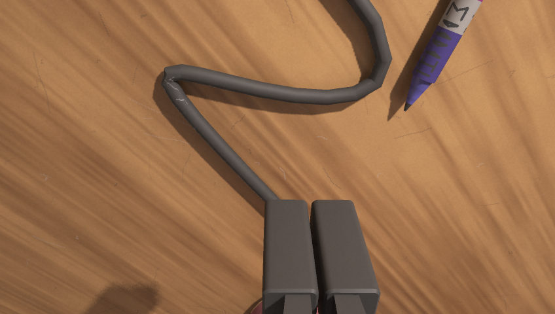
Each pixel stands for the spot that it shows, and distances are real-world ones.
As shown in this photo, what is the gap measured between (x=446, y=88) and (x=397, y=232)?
8.0 cm

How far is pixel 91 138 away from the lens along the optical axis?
15.3 centimetres

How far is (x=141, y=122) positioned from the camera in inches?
5.90

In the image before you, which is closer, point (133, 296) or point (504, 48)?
point (504, 48)

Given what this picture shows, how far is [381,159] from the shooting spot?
0.166 meters

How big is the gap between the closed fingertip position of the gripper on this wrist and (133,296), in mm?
158

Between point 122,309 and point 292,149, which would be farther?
point 122,309

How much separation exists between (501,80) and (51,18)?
17.4 centimetres

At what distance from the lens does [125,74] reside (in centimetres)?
13.9

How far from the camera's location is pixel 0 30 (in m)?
0.128

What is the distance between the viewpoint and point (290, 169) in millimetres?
166

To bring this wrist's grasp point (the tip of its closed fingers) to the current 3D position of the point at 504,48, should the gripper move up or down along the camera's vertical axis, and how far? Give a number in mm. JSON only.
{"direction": "up", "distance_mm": 59}

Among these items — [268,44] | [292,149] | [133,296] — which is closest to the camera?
[268,44]

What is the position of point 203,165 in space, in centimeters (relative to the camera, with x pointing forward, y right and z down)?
(16.3, -3.3, 0.4)

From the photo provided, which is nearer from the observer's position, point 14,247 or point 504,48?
point 504,48

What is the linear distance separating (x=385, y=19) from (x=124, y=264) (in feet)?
0.570

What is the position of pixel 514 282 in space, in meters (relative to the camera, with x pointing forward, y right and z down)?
(0.218, 0.143, 0.076)

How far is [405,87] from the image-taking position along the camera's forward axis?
5.82 inches

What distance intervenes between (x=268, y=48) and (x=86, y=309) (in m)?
0.184

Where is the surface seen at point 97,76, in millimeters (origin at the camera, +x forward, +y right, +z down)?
(139, -69, -31)

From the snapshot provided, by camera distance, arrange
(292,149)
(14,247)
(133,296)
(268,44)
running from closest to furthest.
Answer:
(268,44)
(292,149)
(14,247)
(133,296)

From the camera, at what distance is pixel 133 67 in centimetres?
13.8

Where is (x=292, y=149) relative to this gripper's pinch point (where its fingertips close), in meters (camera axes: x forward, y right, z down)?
(0.067, -0.001, -0.019)

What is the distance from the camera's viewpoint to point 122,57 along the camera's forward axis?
0.136 metres

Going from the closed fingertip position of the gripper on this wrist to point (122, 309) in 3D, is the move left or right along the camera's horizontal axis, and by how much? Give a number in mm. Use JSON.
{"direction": "left", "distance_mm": 99}

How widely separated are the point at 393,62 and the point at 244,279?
0.139 metres

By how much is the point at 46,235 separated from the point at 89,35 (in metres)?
0.107
